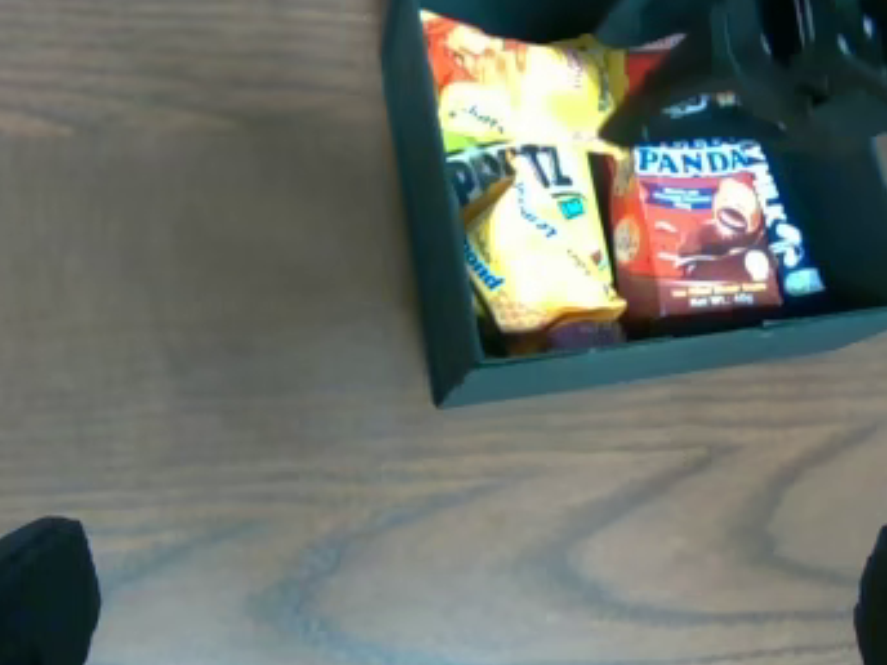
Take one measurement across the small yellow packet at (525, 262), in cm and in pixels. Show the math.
Actual size ≈ 6.5 cm
Endpoints: (480, 201), (569, 321)
Size in the image = sqrt((569 - 480)^2 + (321 - 201)^2) = 149 px
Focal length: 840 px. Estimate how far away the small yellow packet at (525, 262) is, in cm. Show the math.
Depth = focal length * actual size / size in the image = 840 * 6.5 / 149 = 36.6 cm
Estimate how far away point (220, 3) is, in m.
0.417
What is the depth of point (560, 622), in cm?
35.0
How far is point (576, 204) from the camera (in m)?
0.377
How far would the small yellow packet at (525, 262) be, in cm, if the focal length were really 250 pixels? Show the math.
Depth = focal length * actual size / size in the image = 250 * 6.5 / 149 = 10.9 cm
